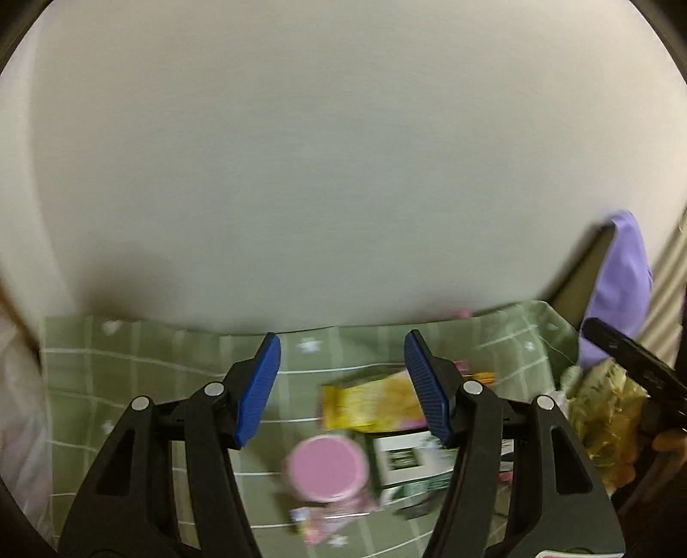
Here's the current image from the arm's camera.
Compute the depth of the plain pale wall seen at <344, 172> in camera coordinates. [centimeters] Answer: Roughly 14.8 cm
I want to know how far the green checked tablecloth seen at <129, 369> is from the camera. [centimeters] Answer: Roughly 16.9 cm
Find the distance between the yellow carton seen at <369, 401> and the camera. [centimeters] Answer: Roughly 20.5 cm
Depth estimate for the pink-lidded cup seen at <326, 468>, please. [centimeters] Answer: Roughly 13.6 cm
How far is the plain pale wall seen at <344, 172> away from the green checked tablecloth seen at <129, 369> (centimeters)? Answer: Roughly 24.2 cm
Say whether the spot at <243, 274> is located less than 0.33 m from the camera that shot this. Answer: Yes
